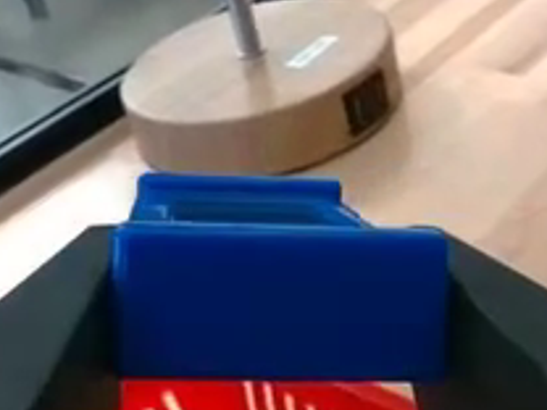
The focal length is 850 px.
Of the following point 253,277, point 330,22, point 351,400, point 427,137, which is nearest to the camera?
point 253,277

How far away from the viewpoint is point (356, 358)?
0.294 feet

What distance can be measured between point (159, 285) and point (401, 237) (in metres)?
0.03

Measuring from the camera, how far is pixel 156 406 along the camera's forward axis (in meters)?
0.22

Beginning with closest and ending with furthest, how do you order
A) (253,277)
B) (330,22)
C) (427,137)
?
1. (253,277)
2. (427,137)
3. (330,22)

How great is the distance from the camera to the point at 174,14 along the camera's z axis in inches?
117.30

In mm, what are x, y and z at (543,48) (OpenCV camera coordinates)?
(134, -79, 440)

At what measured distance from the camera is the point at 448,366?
0.09 m

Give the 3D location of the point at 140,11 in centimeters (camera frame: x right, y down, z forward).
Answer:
(-49.7, -71.9, 309.4)

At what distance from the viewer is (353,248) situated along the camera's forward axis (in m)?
0.09

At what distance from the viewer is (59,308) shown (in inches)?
3.15

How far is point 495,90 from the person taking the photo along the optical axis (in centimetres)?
41.5

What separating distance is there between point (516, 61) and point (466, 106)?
4.7 cm

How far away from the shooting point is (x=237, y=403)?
8.98 inches

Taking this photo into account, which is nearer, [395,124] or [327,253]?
[327,253]

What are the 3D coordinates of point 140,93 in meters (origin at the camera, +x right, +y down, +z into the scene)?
(-0.068, -0.056, 0.423)

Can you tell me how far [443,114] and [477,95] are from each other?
0.068 feet

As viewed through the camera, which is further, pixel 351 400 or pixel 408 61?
pixel 408 61

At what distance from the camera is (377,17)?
0.43m

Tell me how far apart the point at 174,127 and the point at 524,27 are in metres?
0.20

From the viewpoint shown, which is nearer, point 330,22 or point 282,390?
point 282,390

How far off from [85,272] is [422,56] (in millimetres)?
394

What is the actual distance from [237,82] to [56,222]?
0.361 feet
